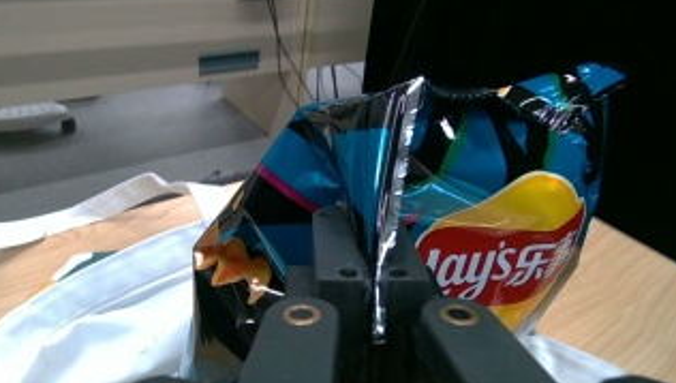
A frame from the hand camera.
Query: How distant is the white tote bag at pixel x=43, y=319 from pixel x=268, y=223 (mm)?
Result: About 197 millimetres.
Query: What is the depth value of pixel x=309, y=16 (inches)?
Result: About 61.4 inches.
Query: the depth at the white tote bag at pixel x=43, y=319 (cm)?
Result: About 25.0 centimetres.
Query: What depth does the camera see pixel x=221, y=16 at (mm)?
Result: About 1378 millimetres.
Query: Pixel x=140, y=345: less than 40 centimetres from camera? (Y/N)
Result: Y.
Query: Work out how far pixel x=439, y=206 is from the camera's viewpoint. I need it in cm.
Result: About 12.8 centimetres.
